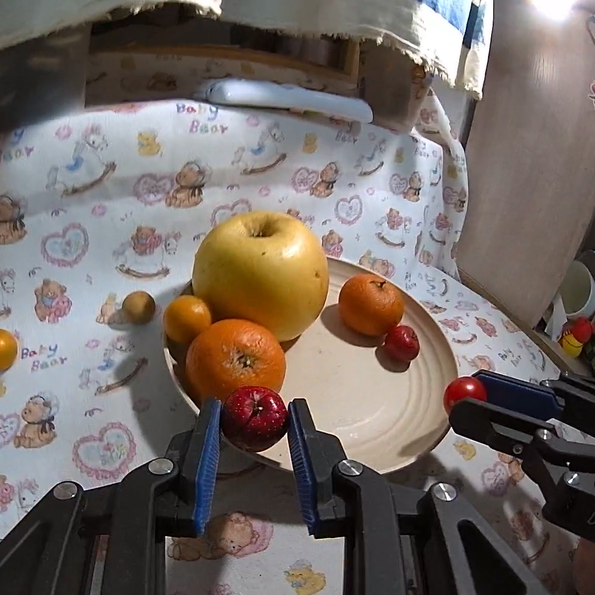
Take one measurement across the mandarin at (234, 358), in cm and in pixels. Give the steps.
True size: about 4.8 cm
Edges: (185, 367), (282, 350)
Apparent size = sqrt((282 - 185)^2 + (367 - 350)^2) = 98 px
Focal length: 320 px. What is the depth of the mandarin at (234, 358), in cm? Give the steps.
Distance from the camera = focal length * true size / apparent size = 320 * 4.8 / 98 = 15.7 cm
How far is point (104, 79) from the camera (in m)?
0.206
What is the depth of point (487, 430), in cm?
10.7
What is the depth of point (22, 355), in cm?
18.3
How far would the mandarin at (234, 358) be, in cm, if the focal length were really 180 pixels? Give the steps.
Distance from the camera = focal length * true size / apparent size = 180 * 4.8 / 98 = 8.8 cm
